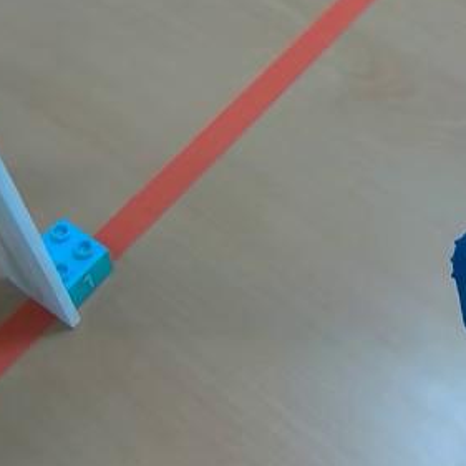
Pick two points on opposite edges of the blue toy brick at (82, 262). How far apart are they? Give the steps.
Real size ≈ 3.9 cm
Edge pixels: (61, 219), (95, 287)
Apparent size = √((95 - 61)² + (287 - 219)²) = 76 px
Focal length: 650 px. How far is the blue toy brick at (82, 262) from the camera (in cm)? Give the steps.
Depth = focal length · real size / apparent size = 650 · 3.9 / 76 = 33.4 cm
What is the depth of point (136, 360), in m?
0.313
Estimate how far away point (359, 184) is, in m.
0.364
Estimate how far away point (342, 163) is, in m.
0.371
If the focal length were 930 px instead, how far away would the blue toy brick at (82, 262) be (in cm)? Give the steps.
Depth = focal length · real size / apparent size = 930 · 3.9 / 76 = 47.7 cm
